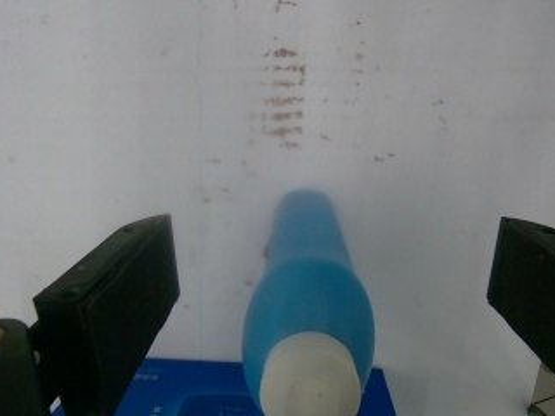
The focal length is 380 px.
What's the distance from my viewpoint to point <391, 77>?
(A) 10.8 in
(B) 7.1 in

(A)

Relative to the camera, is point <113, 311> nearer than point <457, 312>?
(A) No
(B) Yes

(B)

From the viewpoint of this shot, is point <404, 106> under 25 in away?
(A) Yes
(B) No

(A)

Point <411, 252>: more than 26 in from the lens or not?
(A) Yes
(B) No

(B)

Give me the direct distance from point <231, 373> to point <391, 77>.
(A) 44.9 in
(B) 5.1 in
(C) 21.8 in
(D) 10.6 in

(D)

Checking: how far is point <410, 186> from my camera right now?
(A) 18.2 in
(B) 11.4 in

(B)

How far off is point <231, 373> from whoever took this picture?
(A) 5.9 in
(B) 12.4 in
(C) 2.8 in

(B)

